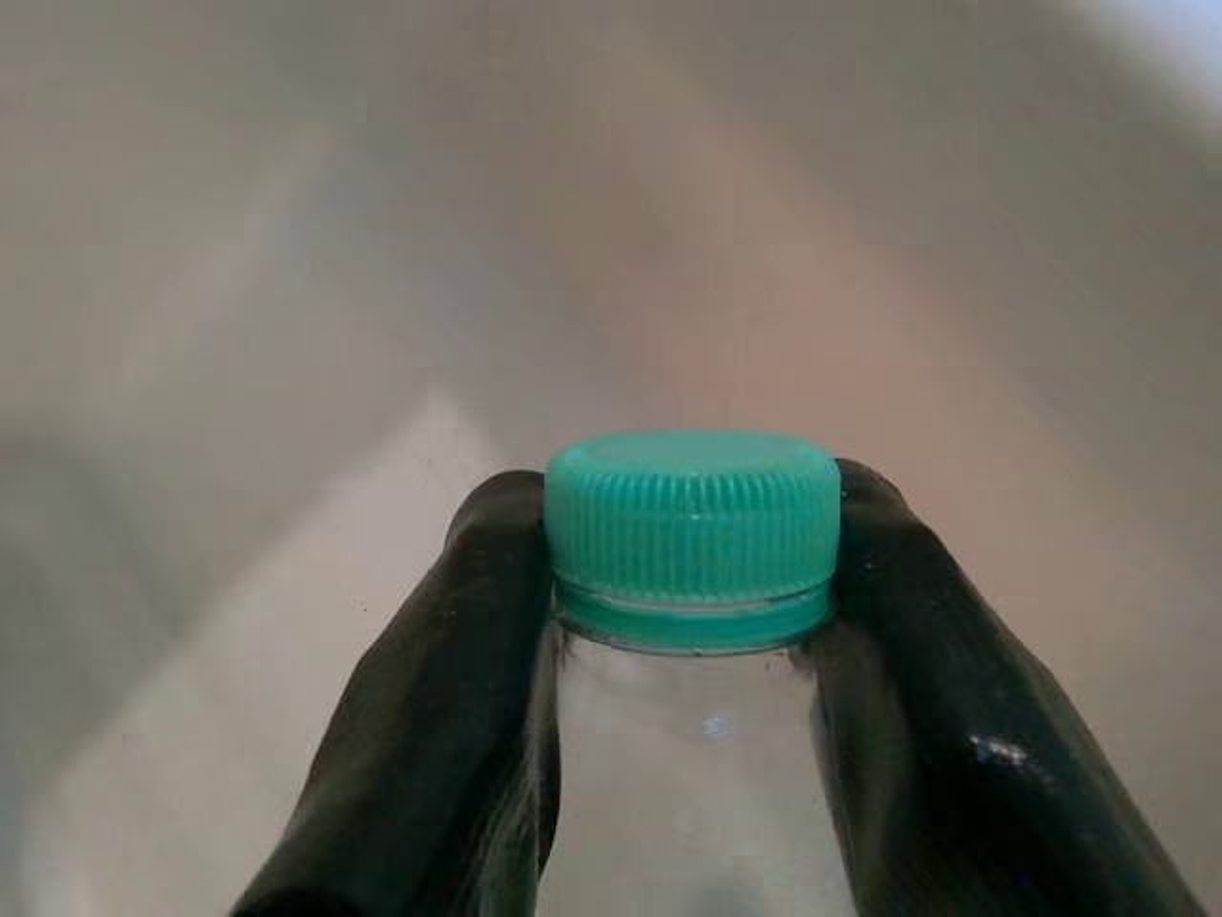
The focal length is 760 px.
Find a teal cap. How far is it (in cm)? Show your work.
Position in the image: (694, 539)
Edge pixels: (548, 541), (837, 541)
Apparent size = 837 - 548 = 289 px
Actual size: about 2.8 cm
Distance = focal length * actual size / apparent size = 760 * 2.8 / 289 = 7.4 cm
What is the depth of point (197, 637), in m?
0.207
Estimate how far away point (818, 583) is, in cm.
7.2
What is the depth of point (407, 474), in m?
0.187
